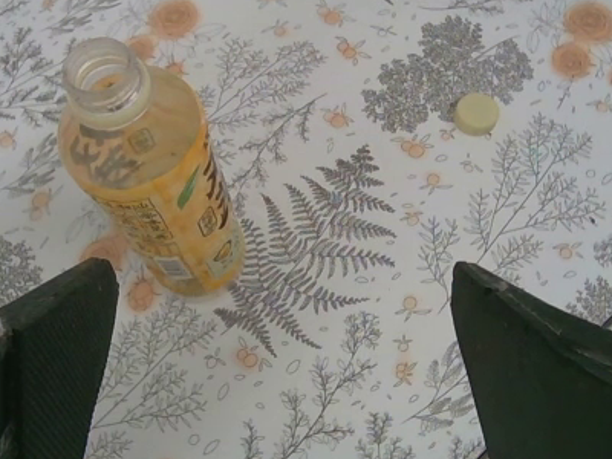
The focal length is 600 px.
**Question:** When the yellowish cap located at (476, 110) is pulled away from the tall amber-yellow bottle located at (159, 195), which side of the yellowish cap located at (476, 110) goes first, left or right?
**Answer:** right

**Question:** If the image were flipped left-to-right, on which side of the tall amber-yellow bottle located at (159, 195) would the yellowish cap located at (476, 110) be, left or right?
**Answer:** left

